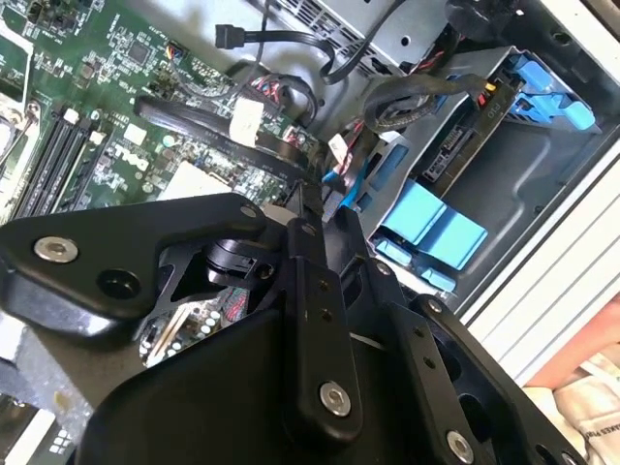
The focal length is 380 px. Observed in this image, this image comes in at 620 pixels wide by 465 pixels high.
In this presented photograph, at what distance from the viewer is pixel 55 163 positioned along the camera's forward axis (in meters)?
0.277

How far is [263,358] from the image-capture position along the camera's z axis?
0.074 metres

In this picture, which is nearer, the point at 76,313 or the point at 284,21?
the point at 76,313

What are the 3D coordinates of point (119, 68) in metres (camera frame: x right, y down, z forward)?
(-0.135, -0.117, 0.271)

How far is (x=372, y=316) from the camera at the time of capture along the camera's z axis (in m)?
0.102

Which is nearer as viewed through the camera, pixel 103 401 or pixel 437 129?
pixel 103 401

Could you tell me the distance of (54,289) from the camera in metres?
0.061

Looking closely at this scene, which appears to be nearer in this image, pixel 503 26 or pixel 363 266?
pixel 363 266

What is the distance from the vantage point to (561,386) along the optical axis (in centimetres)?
59.7

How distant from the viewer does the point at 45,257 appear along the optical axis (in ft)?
0.211

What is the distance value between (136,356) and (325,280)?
0.149 feet

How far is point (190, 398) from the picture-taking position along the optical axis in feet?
0.197

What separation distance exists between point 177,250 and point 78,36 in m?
0.257

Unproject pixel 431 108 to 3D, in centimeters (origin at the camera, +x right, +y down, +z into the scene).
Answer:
(6.4, -6.5, 20.0)

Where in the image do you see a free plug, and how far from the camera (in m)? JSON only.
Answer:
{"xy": [232, 37], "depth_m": 0.247}

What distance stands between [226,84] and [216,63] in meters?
0.019

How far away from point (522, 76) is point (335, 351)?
0.533 feet

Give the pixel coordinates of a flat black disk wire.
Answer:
[223,122]

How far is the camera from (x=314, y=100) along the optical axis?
0.958ft
